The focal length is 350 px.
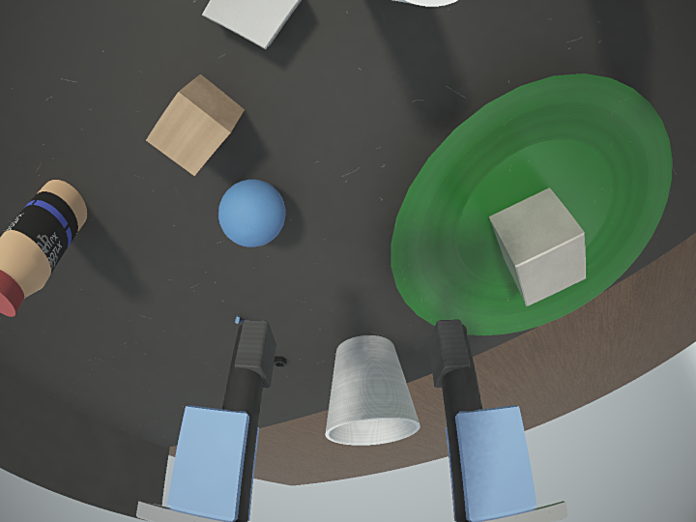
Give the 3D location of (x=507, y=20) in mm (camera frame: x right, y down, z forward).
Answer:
(84, -126, 137)

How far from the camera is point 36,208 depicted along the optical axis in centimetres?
16.0

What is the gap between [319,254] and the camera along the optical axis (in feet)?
0.819

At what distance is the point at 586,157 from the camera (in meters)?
0.191

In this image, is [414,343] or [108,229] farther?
[414,343]

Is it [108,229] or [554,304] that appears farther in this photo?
[554,304]

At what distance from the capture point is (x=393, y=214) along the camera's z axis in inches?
8.94

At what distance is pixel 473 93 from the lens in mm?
169

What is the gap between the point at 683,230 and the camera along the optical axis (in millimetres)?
249

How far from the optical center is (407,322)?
0.316 meters

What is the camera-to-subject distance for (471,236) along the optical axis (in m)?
0.239

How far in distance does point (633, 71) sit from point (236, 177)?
0.890 ft

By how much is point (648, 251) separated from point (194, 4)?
0.434m

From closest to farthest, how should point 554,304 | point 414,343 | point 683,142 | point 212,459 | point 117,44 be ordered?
point 212,459 → point 117,44 → point 683,142 → point 554,304 → point 414,343

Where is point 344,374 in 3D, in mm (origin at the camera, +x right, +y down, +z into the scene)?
(-3, 102, 300)

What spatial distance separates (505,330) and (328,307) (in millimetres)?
167

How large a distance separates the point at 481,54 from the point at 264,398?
1.458 ft
